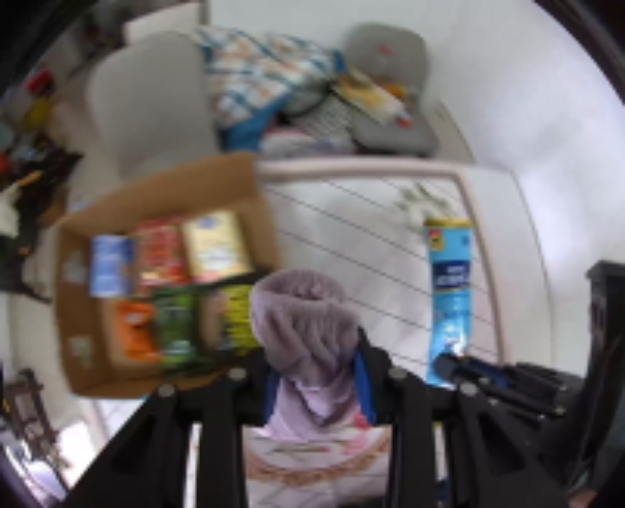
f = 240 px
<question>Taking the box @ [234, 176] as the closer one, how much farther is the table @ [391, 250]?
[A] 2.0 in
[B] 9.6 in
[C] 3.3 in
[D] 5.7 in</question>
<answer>C</answer>
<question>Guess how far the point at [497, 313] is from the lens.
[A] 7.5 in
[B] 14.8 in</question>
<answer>B</answer>
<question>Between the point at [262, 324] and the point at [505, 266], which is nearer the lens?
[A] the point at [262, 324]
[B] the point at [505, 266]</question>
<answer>A</answer>
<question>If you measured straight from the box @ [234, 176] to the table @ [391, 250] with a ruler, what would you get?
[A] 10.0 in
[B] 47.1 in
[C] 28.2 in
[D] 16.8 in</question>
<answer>A</answer>
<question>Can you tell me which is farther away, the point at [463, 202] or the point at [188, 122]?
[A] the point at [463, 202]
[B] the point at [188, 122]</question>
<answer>B</answer>
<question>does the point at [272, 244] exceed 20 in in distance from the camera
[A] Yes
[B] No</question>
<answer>B</answer>
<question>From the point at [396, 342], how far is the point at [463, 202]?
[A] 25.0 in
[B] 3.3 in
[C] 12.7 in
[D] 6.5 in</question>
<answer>C</answer>
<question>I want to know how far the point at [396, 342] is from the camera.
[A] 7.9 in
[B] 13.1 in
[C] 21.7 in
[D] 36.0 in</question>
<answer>B</answer>
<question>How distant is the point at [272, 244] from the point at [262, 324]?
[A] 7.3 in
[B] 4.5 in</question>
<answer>A</answer>
